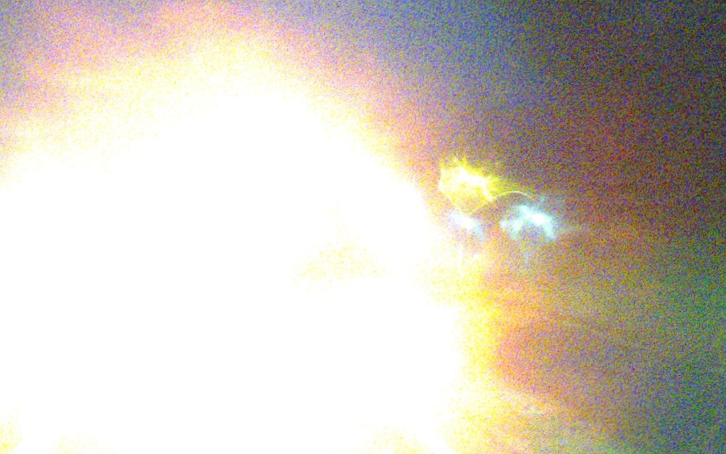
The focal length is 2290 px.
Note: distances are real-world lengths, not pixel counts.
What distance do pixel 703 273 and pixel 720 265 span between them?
413 millimetres

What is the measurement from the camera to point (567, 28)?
176 ft

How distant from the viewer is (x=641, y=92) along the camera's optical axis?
168ft

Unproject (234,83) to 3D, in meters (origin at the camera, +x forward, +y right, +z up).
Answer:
(11.14, -0.62, 0.69)

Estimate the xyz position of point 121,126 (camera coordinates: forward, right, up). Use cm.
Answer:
(1106, -117, 48)

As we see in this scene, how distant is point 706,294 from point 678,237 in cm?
805

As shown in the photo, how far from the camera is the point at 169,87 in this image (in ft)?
36.5

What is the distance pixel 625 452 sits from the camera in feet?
48.6

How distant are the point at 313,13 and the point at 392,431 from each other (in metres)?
2.05

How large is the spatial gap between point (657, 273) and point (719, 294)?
7390 millimetres

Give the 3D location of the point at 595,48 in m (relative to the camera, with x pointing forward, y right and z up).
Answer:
(53.74, 5.43, 4.14)

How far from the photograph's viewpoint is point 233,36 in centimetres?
1124

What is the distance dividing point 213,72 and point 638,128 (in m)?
43.4

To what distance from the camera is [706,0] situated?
41392 millimetres

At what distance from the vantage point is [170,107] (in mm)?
11039

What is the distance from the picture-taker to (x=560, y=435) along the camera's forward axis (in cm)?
1580

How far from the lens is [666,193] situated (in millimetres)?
48210
